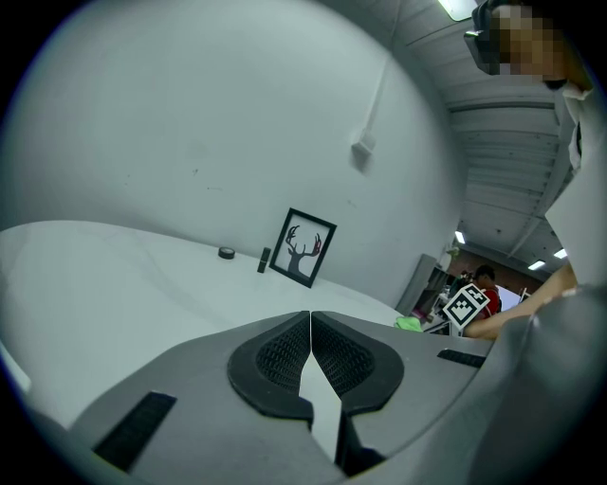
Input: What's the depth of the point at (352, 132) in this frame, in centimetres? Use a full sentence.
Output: In camera coordinates, the point at (352, 132) has a depth of 49.0cm.
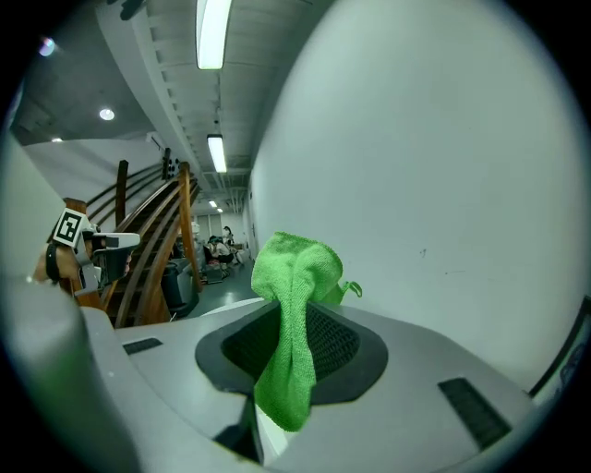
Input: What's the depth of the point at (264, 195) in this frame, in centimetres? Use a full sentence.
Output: In camera coordinates, the point at (264, 195) has a depth of 165.2cm.
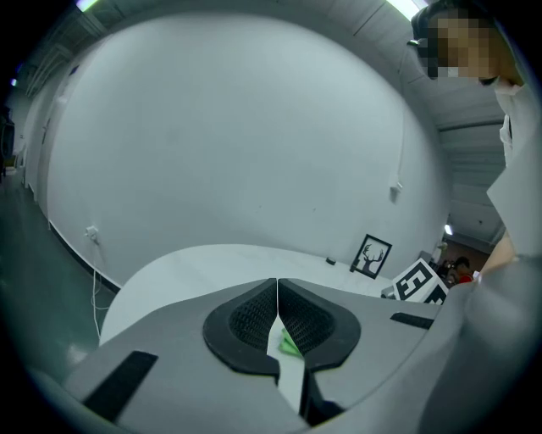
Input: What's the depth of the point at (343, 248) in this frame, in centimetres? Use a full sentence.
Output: In camera coordinates, the point at (343, 248) has a depth of 65.5cm.
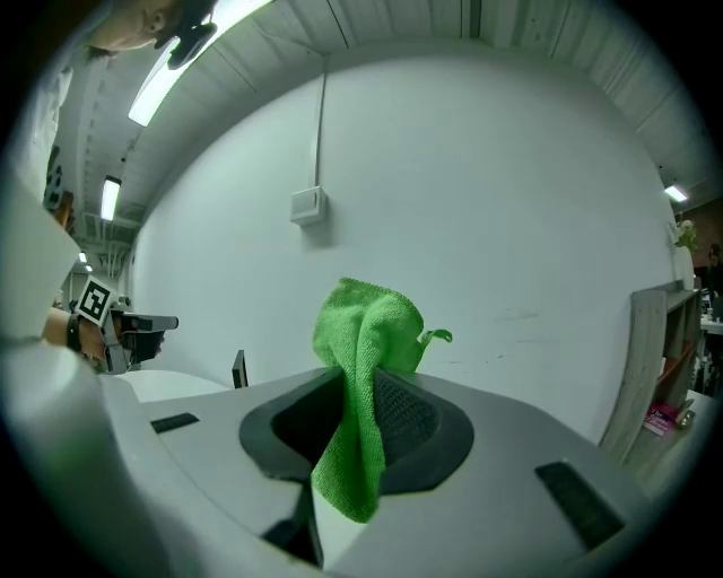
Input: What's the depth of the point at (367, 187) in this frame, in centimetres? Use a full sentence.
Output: In camera coordinates, the point at (367, 187) has a depth of 39.9cm.
